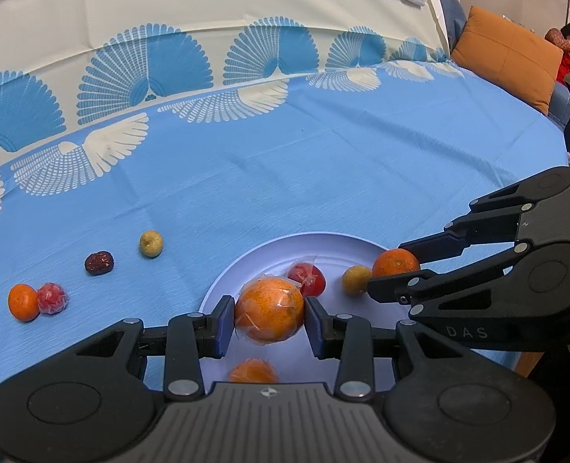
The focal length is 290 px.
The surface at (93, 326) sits 21 centimeters from the camera.
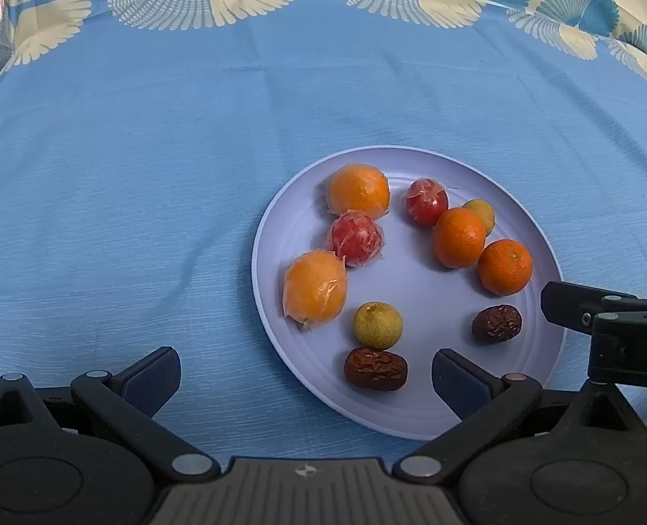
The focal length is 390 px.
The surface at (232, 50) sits 36 centimeters from the camera.
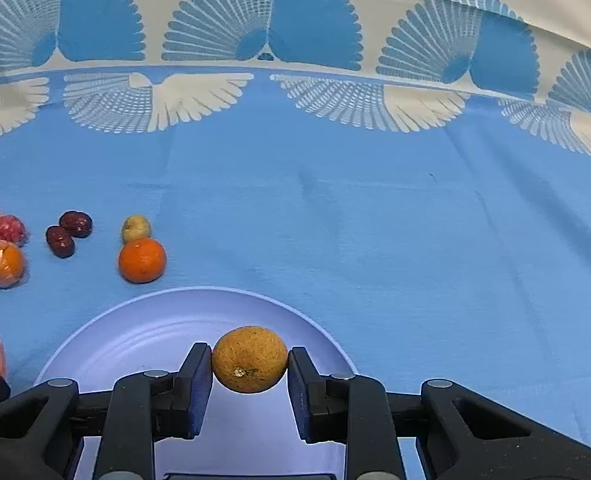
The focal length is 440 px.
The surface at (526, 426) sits 7 centimeters from the camera.
